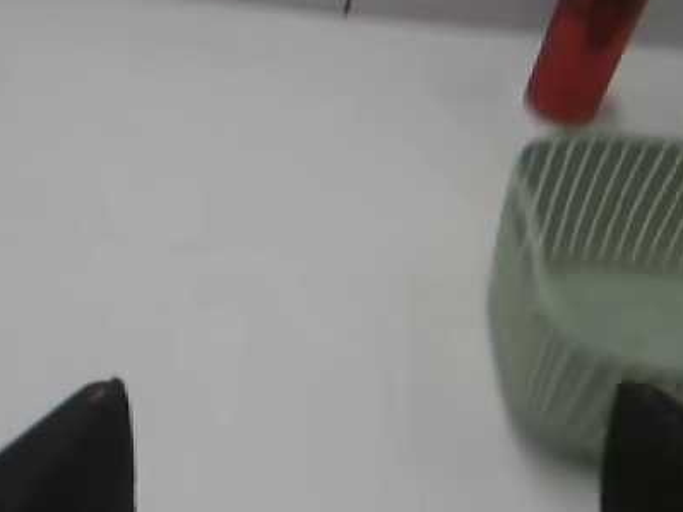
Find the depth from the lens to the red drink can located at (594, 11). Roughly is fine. 0.59 metres
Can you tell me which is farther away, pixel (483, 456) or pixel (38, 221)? pixel (38, 221)
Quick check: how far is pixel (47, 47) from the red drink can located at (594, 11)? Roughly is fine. 0.41 metres
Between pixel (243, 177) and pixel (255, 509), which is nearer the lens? pixel (255, 509)
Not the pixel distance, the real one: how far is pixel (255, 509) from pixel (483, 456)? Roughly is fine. 0.12 metres
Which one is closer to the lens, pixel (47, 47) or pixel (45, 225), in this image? pixel (45, 225)
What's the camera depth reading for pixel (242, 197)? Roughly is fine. 0.56 metres
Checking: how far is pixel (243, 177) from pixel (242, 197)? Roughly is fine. 0.02 metres
